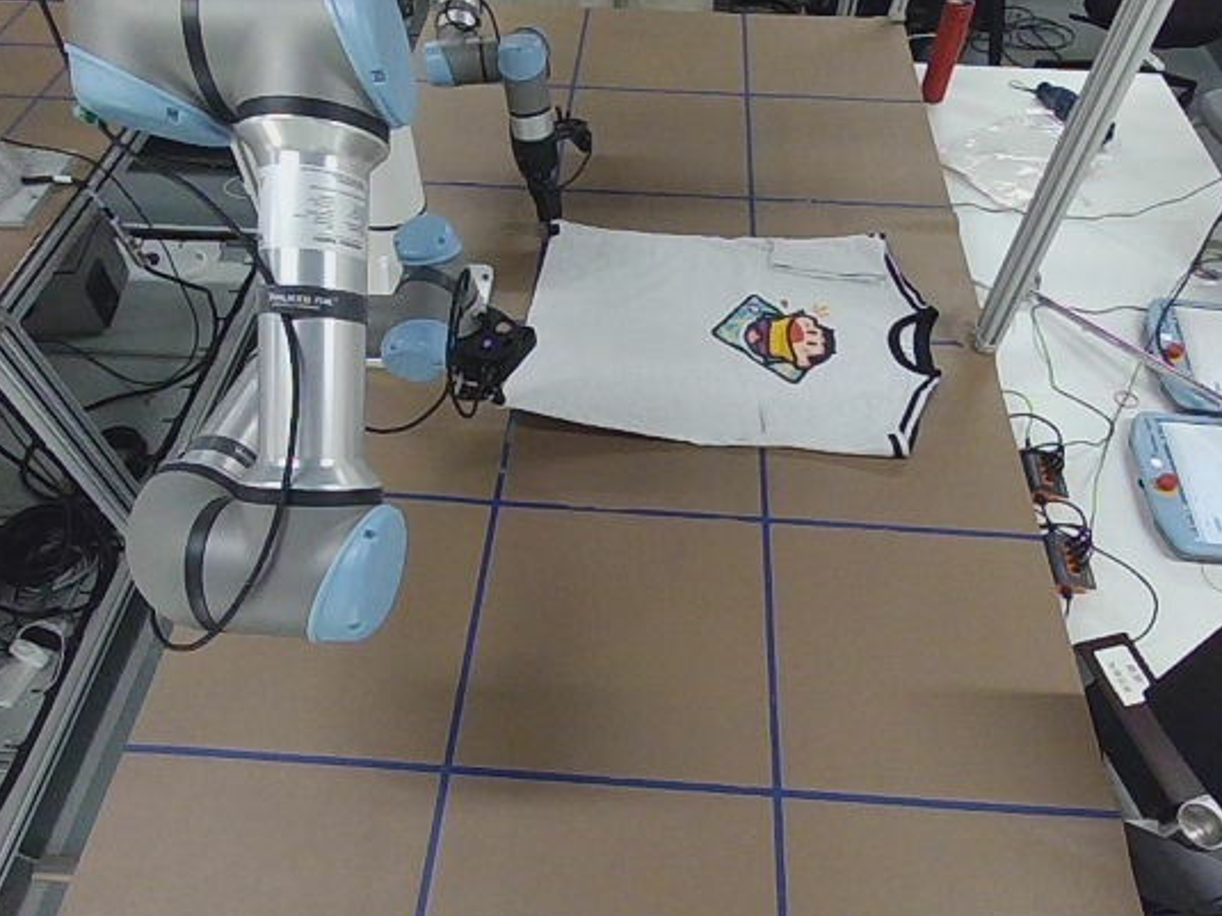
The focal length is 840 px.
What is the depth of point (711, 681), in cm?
108.8
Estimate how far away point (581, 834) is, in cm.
97.7
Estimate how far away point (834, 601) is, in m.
1.158
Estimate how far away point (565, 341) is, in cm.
144.2
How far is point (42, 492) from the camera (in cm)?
209.8
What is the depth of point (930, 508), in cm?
125.5
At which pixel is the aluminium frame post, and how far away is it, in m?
(1129, 37), 1.016 m
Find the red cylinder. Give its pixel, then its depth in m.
(953, 33), 1.978 m
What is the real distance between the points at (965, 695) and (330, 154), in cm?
94.1
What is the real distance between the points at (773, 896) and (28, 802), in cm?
159.4
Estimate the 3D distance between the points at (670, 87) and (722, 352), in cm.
89.3
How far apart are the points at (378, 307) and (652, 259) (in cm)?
74.4
